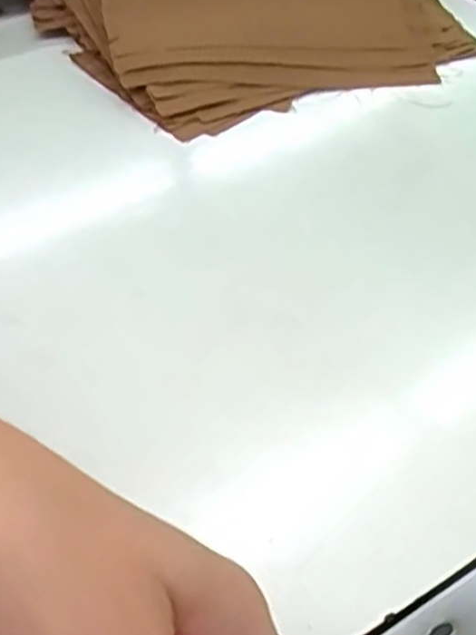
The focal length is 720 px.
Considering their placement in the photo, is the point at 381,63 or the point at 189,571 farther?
the point at 381,63

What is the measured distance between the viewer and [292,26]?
0.452m

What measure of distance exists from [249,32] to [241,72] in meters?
0.035

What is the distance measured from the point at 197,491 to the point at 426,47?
1.180ft

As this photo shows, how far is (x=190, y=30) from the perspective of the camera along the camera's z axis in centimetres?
43.7

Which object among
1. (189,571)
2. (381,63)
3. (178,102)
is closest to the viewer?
(189,571)

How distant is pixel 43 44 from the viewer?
1.483ft

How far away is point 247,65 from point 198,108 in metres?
0.046

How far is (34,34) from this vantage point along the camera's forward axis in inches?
18.05

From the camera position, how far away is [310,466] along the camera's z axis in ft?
1.845

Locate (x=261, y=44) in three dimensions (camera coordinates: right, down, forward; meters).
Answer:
(0.015, -0.170, 0.444)

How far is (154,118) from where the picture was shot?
1.360 feet

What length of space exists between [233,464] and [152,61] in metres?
0.302

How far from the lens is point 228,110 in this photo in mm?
418

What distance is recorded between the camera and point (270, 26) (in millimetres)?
449

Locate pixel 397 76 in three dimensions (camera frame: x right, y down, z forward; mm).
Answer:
(101, -153, 458)

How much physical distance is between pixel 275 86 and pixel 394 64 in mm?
86

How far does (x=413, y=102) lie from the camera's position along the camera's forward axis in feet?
1.496

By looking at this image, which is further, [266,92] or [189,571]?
[266,92]

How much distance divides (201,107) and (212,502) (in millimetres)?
305

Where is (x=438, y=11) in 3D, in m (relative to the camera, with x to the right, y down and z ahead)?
(0.136, -0.208, 0.490)

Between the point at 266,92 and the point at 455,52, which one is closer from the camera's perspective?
the point at 266,92

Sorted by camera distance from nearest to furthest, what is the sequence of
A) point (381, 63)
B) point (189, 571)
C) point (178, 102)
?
point (189, 571) < point (178, 102) < point (381, 63)
